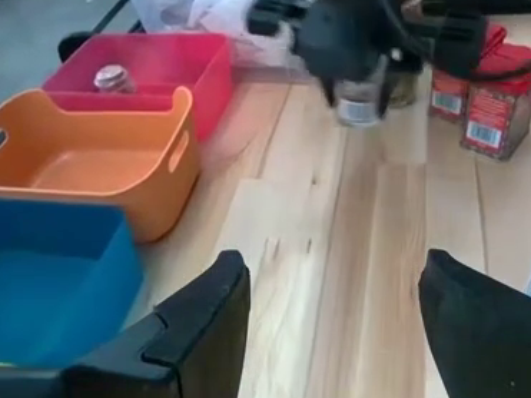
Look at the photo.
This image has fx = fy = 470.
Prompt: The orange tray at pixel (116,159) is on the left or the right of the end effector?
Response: Left.

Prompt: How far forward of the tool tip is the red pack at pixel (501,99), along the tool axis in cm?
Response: 29.3 centimeters.

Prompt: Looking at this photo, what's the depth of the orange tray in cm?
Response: 49.9 centimeters.

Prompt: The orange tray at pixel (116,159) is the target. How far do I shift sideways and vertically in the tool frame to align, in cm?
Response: Left: 19.8 centimeters / down: 7.9 centimeters.

